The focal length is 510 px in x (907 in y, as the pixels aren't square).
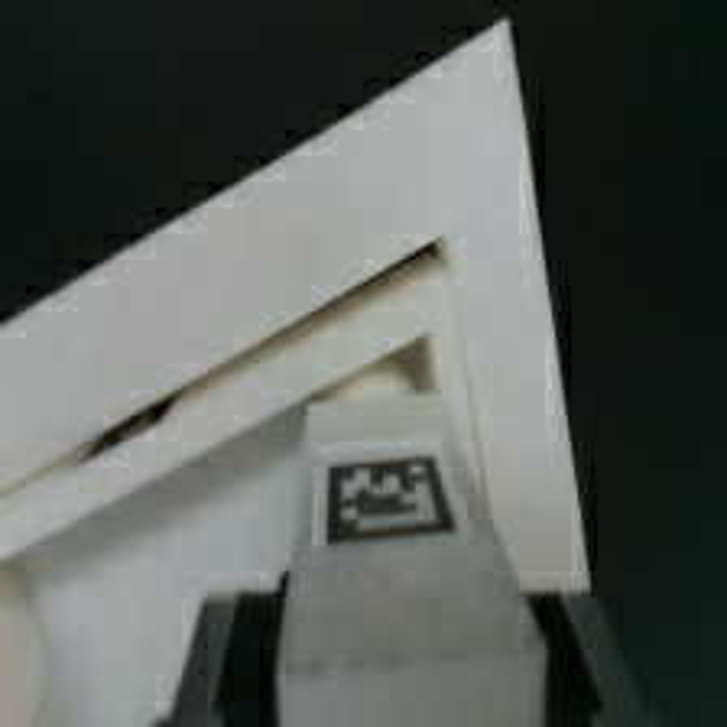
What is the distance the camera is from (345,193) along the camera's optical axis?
10.8cm

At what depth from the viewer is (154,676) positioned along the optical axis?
0.15 m

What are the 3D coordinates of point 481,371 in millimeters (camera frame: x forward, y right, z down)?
(115, 25, 2)

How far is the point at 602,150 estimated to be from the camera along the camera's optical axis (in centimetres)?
13.6

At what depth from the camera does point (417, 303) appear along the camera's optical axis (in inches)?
4.42

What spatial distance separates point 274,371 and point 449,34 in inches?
2.59

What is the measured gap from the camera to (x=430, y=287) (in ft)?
0.37

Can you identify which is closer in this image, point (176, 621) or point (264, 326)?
point (264, 326)

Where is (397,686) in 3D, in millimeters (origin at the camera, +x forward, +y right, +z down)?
(60, 3, 22)

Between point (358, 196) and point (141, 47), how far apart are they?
0.210ft

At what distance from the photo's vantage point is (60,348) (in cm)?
11.3

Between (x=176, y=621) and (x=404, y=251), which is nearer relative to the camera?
(x=404, y=251)

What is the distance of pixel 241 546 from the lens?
0.15 metres

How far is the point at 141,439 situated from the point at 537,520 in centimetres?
9.1

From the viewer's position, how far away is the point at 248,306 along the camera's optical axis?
0.366 ft

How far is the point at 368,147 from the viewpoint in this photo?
10.7 cm

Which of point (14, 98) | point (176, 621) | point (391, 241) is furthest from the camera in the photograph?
point (176, 621)

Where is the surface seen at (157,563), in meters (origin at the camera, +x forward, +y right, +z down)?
(0.149, -0.061, 0.034)

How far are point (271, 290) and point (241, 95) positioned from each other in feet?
0.12

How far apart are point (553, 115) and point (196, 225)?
9.0cm

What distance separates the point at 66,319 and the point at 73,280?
0.094 ft

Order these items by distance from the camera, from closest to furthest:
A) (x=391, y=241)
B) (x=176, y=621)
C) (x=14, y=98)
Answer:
(x=391, y=241)
(x=14, y=98)
(x=176, y=621)

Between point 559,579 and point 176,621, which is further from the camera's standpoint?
point 176,621
